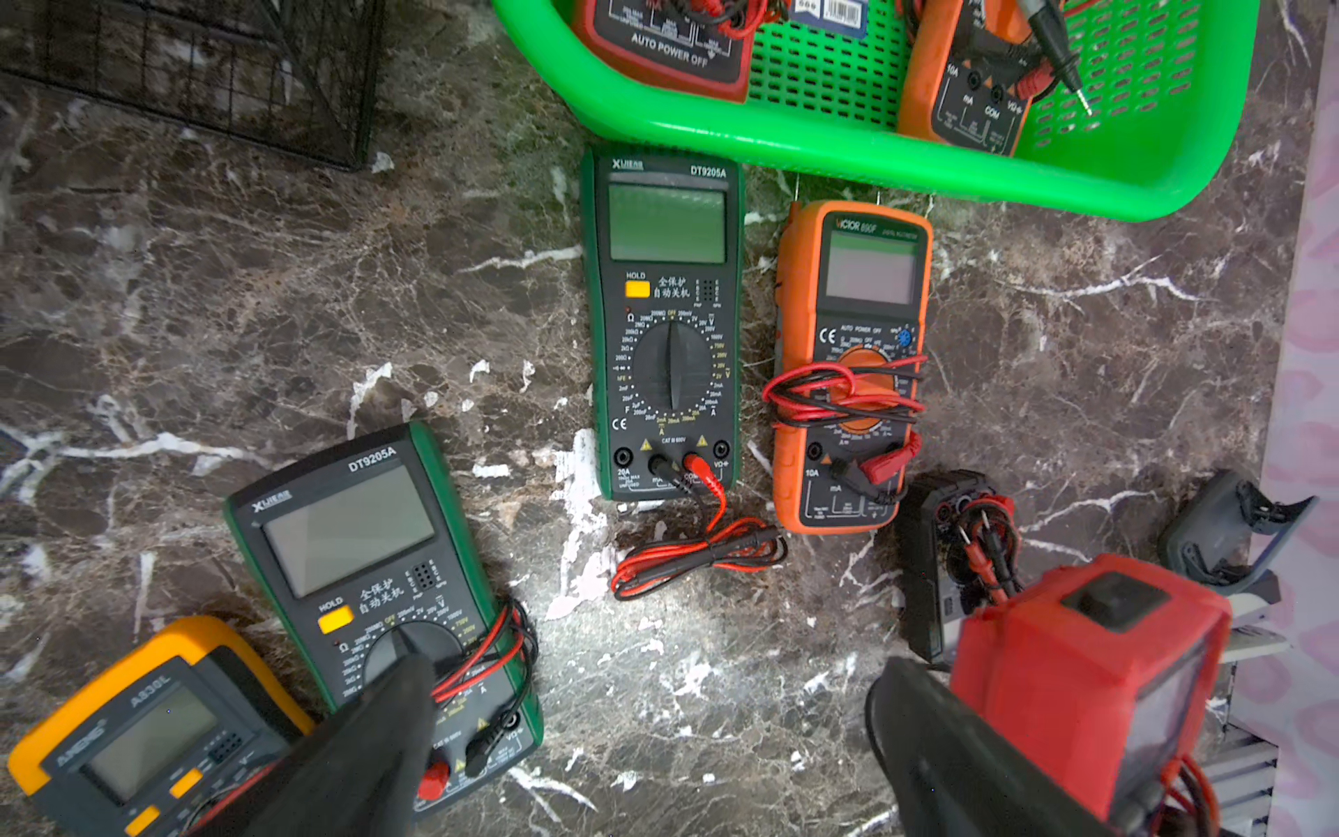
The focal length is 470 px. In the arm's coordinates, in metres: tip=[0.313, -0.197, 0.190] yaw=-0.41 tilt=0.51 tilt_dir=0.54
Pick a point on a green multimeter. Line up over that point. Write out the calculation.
Green multimeter: at (662, 204)
Going straight down, the gripper lands at: (555, 494)
Error right in the picture ≈ 0.053 m
Error up in the picture ≈ 0.144 m
Picture right, in the arm's axes = (cos(yaw), sin(yaw)) = (cos(-0.41), sin(-0.41)) = (0.917, -0.399)
Picture up, in the arm's axes = (-sin(yaw), cos(yaw)) = (0.399, 0.917)
Move = error right * picture right + error up * picture up = 0.053 * (0.917, -0.399) + 0.144 * (0.399, 0.917) = (0.106, 0.111) m
New position = tip + move = (0.313, -0.197) + (0.106, 0.111) = (0.419, -0.086) m
Length of the move = sqrt(0.106^2 + 0.111^2) = 0.153 m
Lined up before the move (within 0.02 m)? 0.153 >= 0.02, so no
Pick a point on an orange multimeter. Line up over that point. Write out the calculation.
Orange multimeter: at (853, 266)
Going straight down, the gripper lands at: (555, 494)
Error right in the picture ≈ 0.154 m
Error up in the picture ≈ 0.117 m
Picture right, in the arm's axes = (cos(yaw), sin(yaw)) = (cos(-0.41), sin(-0.41)) = (0.917, -0.399)
Picture up, in the arm's axes = (-sin(yaw), cos(yaw)) = (0.399, 0.917)
Move = error right * picture right + error up * picture up = 0.154 * (0.917, -0.399) + 0.117 * (0.399, 0.917) = (0.188, 0.046) m
New position = tip + move = (0.313, -0.197) + (0.188, 0.046) = (0.501, -0.151) m
Length of the move = sqrt(0.188^2 + 0.046^2) = 0.194 m
Lined up before the move (within 0.02 m)? 0.194 >= 0.02, so no
